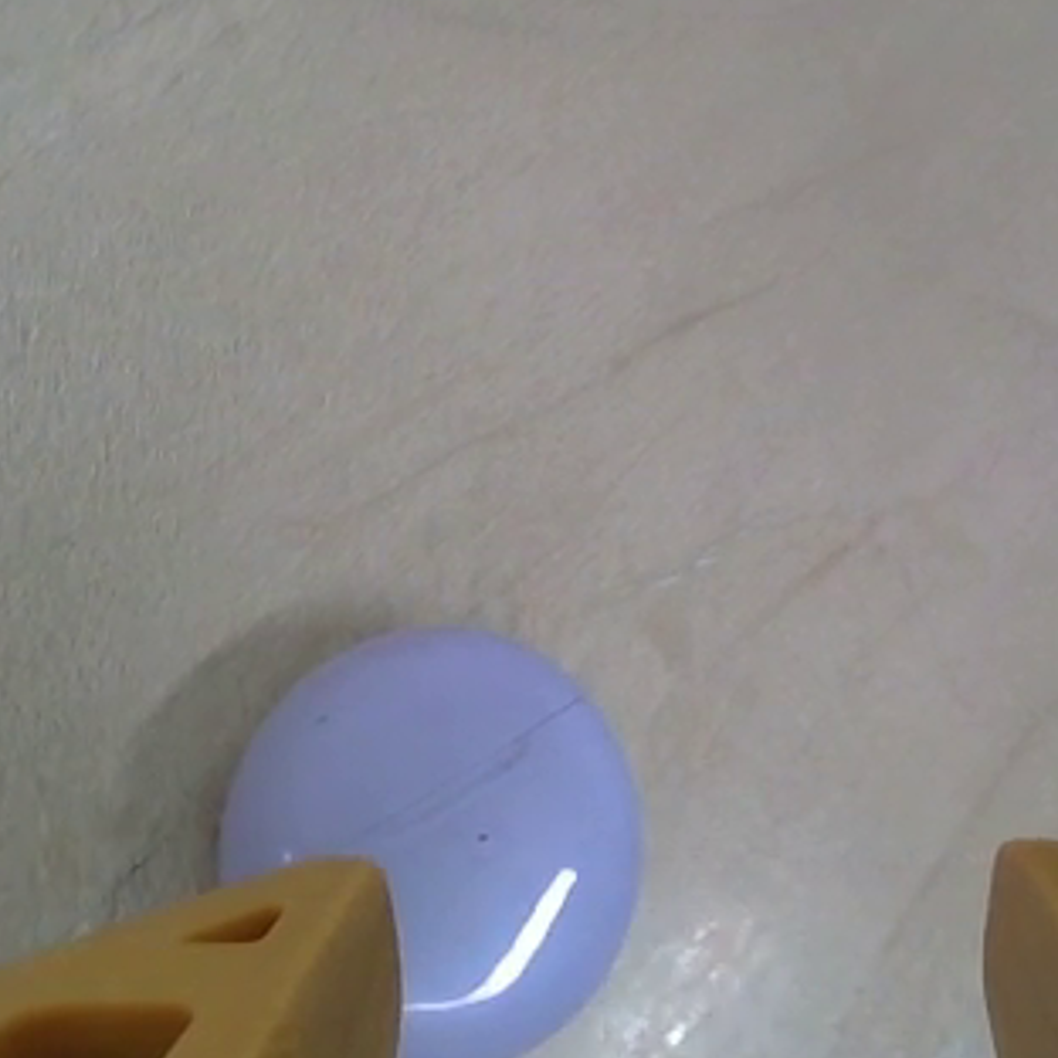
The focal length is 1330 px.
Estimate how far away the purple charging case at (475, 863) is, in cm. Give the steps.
Real size ≈ 4.8 cm
Edge pixels: (303, 681), (595, 989)
Apparent size = √((595 − 303)² + (989 − 681)²) = 424 px
Depth = focal length × real size ÷ apparent size = 1330 × 4.8 ÷ 424 = 15.1 cm
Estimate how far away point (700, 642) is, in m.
0.197
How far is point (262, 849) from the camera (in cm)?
14.0
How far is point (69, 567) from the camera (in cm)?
15.3
